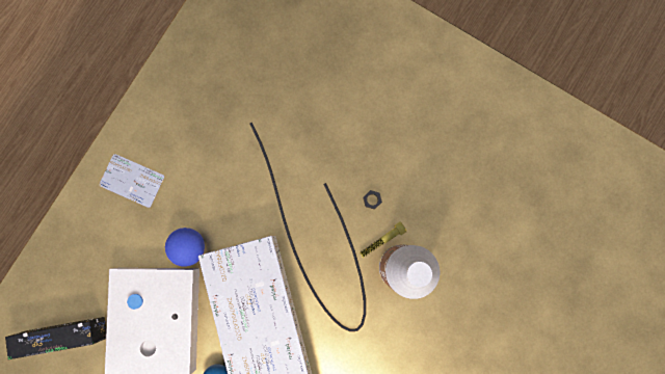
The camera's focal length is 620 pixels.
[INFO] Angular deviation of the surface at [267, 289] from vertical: 90°
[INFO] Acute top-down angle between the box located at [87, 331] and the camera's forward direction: 79°
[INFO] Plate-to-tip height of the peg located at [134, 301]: 0.7 cm
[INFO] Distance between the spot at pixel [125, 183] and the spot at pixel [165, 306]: 20.2 cm
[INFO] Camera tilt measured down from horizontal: 85°
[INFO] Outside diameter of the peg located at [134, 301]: 2.1 cm
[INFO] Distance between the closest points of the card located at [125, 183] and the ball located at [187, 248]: 6.2 cm
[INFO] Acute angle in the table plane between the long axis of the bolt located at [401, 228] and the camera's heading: 55°
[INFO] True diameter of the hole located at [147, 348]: 2.3 cm
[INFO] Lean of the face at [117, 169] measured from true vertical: 90°
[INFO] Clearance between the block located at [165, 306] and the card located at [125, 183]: 9.1 cm
